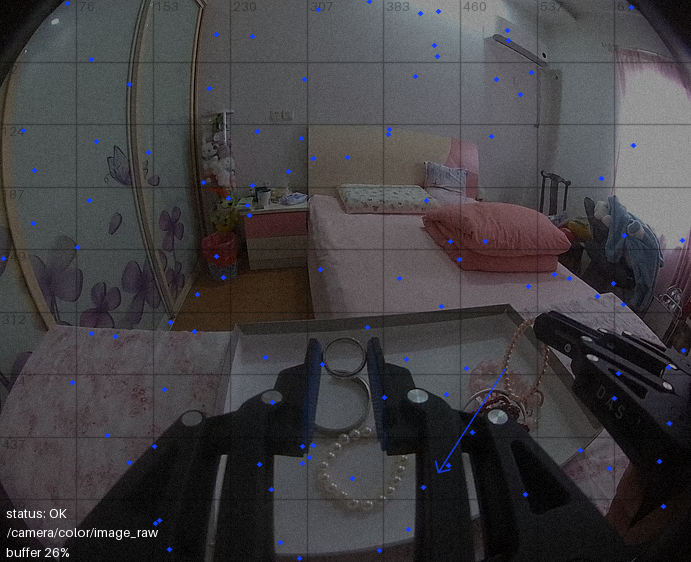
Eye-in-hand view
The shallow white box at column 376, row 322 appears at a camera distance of 27.3 cm.
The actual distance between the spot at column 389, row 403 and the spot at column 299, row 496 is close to 13.5 cm.
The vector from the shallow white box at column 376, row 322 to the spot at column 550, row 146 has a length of 329.6 cm.
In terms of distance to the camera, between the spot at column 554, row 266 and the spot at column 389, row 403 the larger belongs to the spot at column 554, row 266.
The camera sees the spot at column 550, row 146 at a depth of 202.1 cm.
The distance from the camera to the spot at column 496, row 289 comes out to 97.8 cm.
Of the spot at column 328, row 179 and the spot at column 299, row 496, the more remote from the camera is the spot at column 328, row 179.
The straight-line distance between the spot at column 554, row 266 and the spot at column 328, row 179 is 164.2 cm.
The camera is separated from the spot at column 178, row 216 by 146.1 cm.
